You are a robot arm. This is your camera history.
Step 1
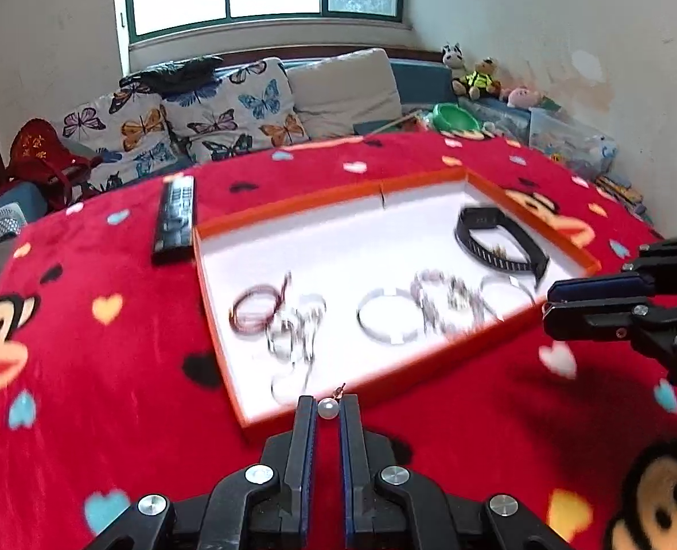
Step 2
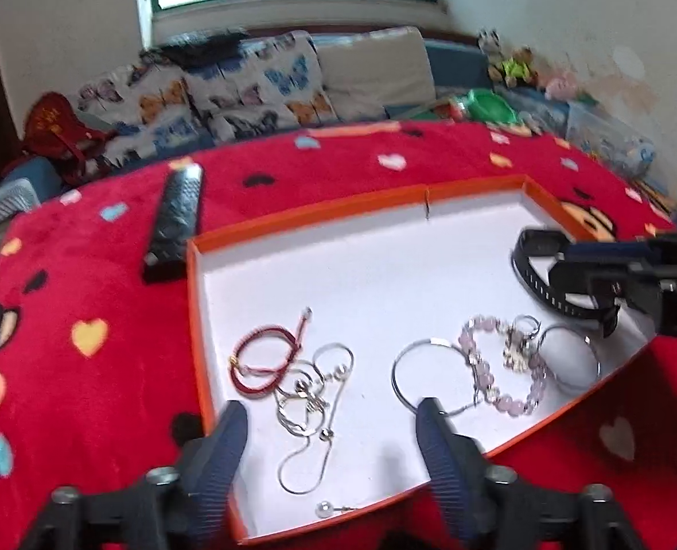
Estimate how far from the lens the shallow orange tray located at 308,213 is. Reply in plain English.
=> From where the picture was taken, the shallow orange tray located at 308,213 is about 24.9 cm away.
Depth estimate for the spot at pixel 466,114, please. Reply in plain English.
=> The estimated depth of the spot at pixel 466,114 from the camera is 146.5 cm.
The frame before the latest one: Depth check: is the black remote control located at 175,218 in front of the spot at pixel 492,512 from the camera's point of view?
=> no
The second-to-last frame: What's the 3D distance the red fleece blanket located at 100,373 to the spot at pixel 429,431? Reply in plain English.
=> The red fleece blanket located at 100,373 and the spot at pixel 429,431 sit about 21.6 cm from each other.
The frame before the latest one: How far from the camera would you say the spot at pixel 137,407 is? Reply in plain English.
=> The distance between the lens and the spot at pixel 137,407 is 17.9 cm.
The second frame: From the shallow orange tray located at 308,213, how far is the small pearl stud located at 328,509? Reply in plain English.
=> The small pearl stud located at 328,509 lies at a distance from the shallow orange tray located at 308,213 of about 18.9 cm.
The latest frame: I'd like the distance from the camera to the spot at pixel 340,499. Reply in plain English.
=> In camera coordinates, the spot at pixel 340,499 has a depth of 13.5 cm.
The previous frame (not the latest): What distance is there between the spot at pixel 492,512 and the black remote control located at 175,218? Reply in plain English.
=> The 3D distance between the spot at pixel 492,512 and the black remote control located at 175,218 comes to 34.3 cm.
